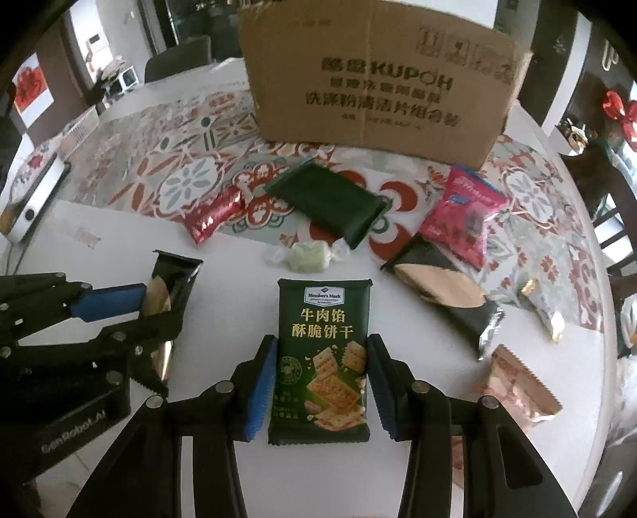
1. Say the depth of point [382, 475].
10.2 centimetres.
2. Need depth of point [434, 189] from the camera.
19.0 centimetres.
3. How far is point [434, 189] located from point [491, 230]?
6.2 centimetres.
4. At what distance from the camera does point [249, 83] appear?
15.8 centimetres.
